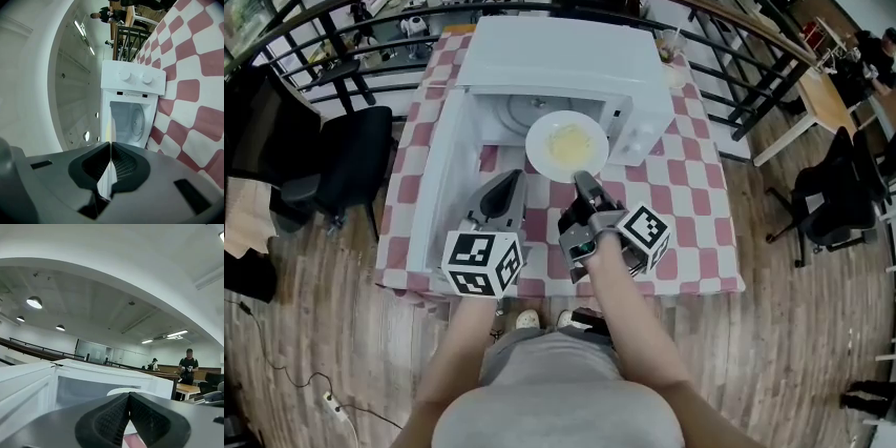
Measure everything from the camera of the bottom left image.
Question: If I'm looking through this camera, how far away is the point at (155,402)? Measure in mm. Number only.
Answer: 68

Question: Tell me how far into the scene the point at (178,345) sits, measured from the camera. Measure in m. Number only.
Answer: 4.38

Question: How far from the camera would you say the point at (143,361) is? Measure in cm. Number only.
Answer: 509

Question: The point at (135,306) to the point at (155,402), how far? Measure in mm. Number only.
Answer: 3666

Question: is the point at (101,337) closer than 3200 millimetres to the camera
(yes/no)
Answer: No.

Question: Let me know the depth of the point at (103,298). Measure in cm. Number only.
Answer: 347

